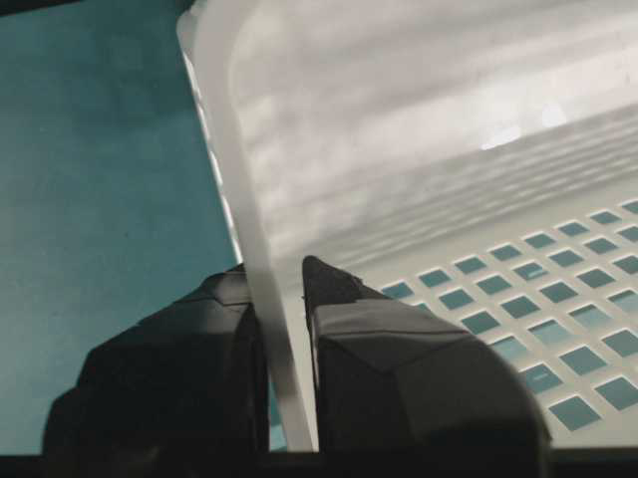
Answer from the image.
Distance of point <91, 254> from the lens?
Around 221 mm.
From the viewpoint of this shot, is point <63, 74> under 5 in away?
Nope.
